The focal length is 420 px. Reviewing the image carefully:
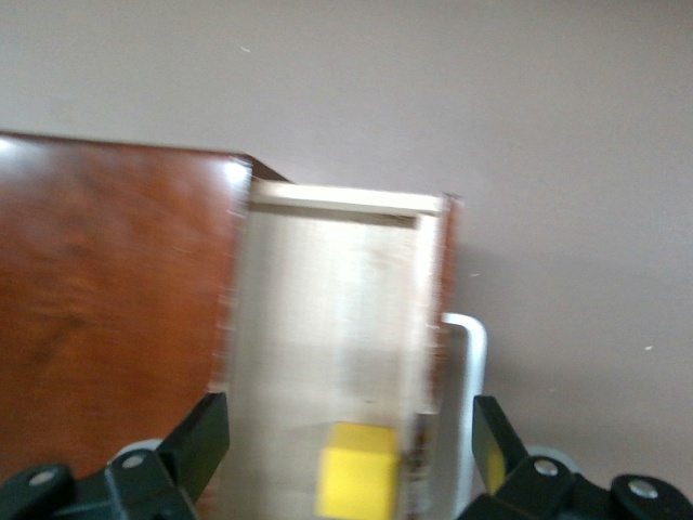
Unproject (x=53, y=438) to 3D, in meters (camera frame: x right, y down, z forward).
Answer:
(-0.194, 0.114, 0.273)

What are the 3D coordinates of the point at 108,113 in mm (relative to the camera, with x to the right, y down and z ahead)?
(-281, -177, 486)

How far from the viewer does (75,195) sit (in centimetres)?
26.7

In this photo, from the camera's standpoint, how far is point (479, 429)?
134mm

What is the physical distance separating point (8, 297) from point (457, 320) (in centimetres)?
37.9

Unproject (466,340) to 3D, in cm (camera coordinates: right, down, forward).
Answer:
(12.2, 8.0, 44.1)

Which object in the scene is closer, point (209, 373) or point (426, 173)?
point (209, 373)

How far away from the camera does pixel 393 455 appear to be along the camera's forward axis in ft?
0.929

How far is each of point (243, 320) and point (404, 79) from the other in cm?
30.6

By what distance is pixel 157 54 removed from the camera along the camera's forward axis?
47.7 centimetres

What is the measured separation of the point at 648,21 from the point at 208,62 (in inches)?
18.09

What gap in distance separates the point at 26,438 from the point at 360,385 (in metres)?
0.231

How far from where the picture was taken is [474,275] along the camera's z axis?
43.8 cm

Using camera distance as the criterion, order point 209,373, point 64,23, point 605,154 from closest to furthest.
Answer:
1. point 209,373
2. point 605,154
3. point 64,23

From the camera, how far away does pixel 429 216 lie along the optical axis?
0.294 m

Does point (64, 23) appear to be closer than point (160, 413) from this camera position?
No

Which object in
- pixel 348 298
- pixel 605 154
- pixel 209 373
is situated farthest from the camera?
pixel 605 154

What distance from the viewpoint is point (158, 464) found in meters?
0.106

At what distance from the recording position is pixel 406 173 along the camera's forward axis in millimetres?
445

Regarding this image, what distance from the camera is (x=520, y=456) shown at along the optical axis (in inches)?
4.32

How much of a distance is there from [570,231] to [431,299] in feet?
0.748

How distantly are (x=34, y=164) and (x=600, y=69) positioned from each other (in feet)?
1.637
